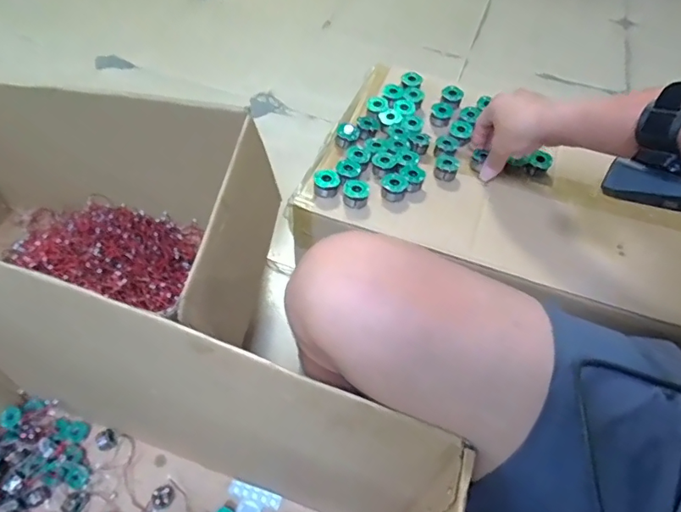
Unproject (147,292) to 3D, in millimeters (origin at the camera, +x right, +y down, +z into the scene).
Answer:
(-354, 66, 890)

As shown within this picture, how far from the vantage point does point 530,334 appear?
353 millimetres

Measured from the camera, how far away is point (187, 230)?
1.050m

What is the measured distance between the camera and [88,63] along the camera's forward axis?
150.6 cm

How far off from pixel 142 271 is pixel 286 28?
1.135 m

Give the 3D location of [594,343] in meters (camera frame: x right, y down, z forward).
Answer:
(0.200, 0.069, 0.381)

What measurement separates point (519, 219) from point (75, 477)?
29.06 inches

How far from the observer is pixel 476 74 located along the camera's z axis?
5.006 feet

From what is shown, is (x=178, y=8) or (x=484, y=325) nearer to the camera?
(x=484, y=325)

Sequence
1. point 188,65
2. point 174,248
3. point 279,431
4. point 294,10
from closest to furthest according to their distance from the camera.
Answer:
point 279,431 < point 174,248 < point 188,65 < point 294,10

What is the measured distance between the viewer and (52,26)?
1.697 metres

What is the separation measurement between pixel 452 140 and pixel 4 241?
0.924 meters

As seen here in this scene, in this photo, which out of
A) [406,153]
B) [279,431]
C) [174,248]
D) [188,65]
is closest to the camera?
[279,431]

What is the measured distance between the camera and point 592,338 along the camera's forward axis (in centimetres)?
38.7

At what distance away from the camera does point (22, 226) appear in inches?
40.25

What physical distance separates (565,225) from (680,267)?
0.449 ft

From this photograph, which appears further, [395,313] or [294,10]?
[294,10]

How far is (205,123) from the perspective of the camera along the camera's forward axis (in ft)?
2.752

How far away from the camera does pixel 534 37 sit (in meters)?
1.766

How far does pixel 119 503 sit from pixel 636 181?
2.632 ft

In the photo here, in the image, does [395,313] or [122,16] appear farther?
[122,16]

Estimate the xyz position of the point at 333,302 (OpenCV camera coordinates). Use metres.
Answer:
(-0.005, 0.033, 0.344)

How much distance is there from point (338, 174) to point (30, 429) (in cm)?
62.4
